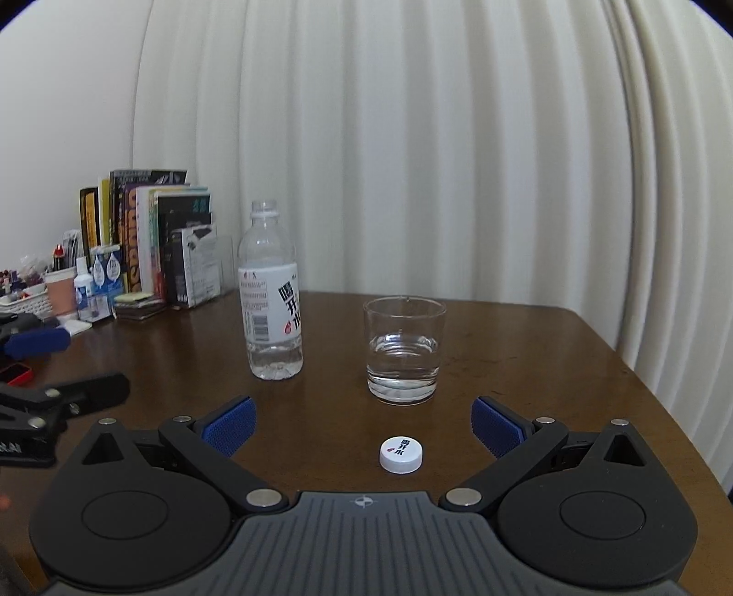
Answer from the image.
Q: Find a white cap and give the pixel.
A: [401, 454]
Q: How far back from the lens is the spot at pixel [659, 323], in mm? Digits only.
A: 494
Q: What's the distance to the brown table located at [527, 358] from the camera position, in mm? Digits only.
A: 368
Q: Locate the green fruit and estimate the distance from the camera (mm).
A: green fruit not found
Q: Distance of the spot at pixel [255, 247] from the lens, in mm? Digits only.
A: 300
